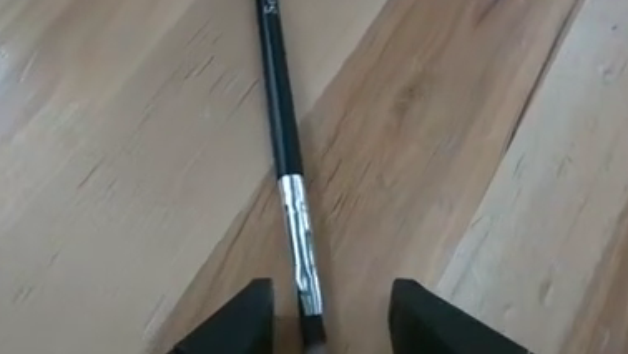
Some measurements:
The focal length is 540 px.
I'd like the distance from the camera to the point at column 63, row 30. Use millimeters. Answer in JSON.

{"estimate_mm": 131}

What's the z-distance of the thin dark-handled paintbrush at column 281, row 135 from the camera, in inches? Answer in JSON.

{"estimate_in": 5}

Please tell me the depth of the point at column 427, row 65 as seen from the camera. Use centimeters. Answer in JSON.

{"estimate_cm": 14}

